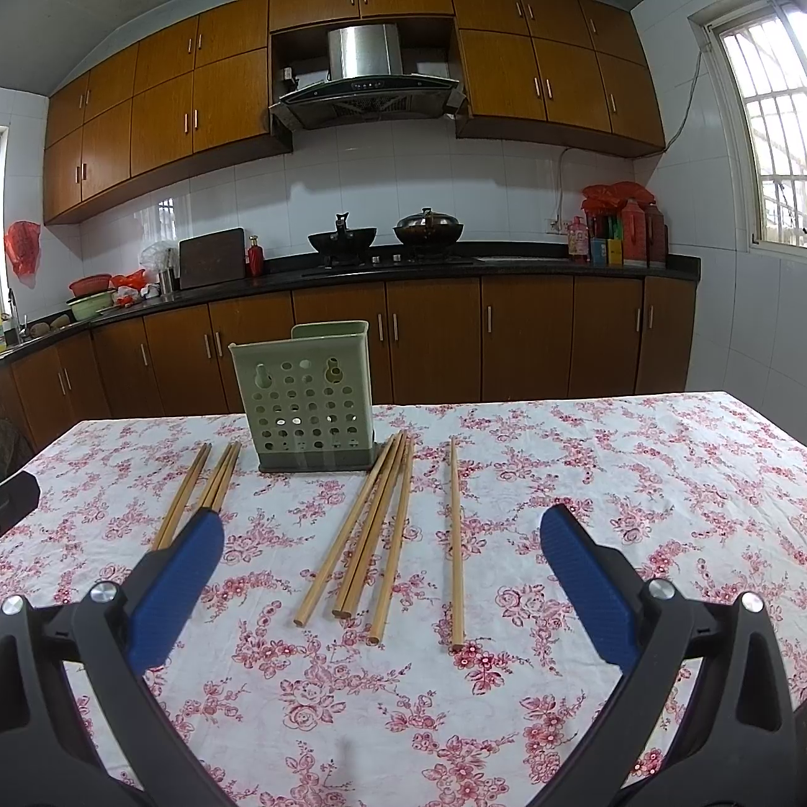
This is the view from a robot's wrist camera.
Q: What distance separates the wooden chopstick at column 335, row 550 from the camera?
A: 0.275 meters, roughly.
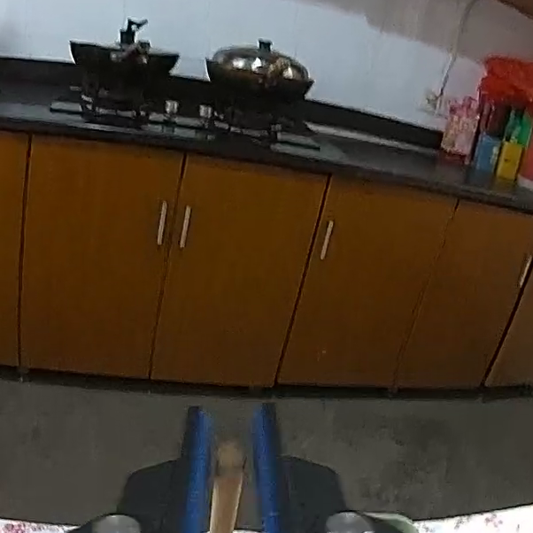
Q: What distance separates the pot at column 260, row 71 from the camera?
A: 1.405 meters, roughly.
